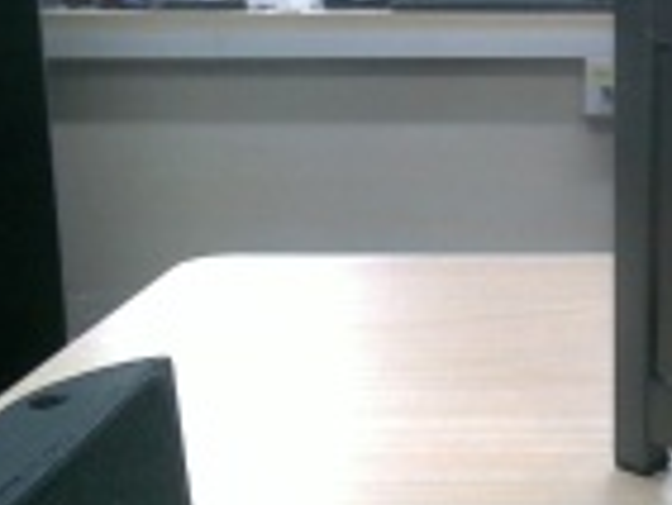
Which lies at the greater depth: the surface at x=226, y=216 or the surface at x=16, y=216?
the surface at x=226, y=216
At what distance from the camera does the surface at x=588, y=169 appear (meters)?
1.63 metres
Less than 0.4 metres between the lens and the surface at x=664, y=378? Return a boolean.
true
